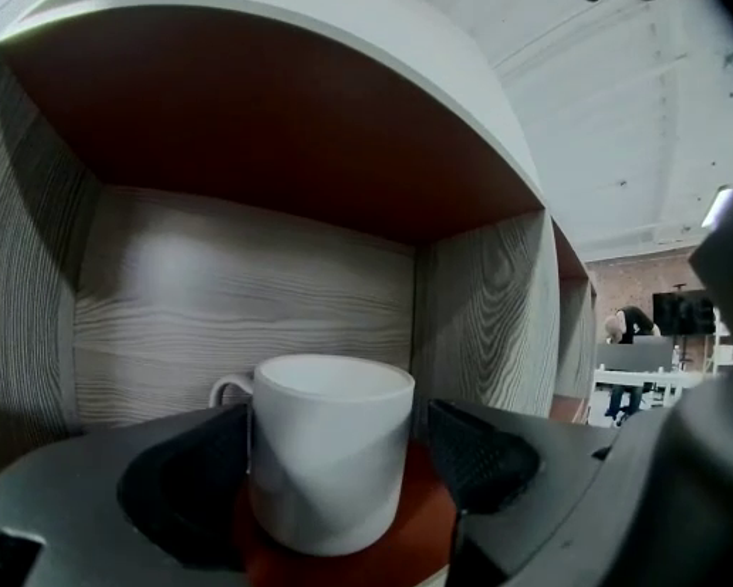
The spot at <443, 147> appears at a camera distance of 8.8 cm.
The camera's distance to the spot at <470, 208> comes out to 13.9 cm.
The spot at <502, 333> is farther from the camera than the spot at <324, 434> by 8.8 cm.
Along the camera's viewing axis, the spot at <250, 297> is 14.8 cm out.
